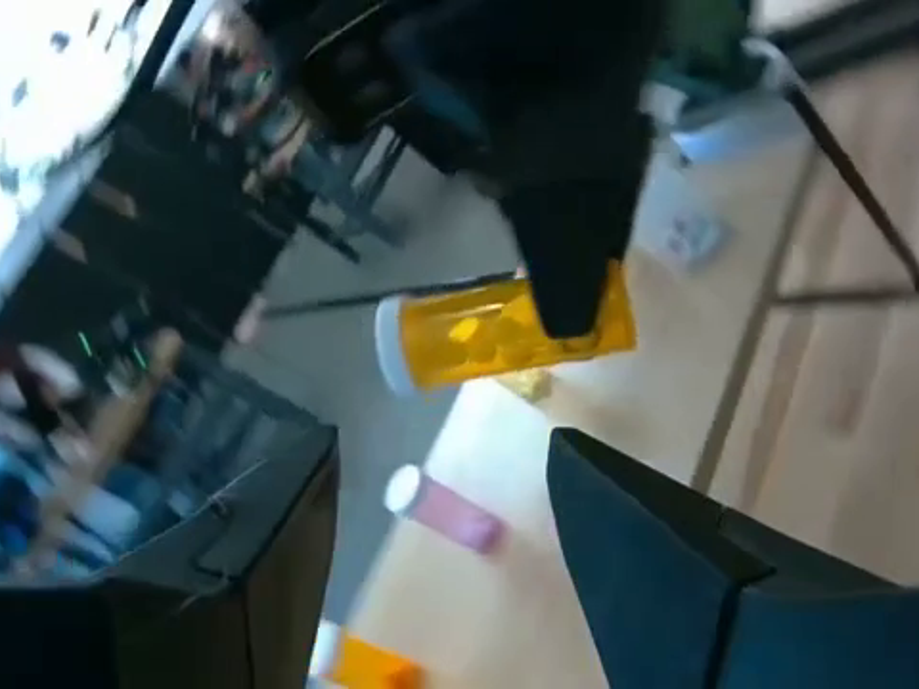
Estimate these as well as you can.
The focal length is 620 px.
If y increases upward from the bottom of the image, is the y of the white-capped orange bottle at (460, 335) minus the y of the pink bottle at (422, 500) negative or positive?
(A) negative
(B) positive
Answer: B
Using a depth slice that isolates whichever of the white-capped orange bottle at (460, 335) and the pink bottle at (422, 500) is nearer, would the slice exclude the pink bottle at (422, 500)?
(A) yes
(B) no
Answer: A
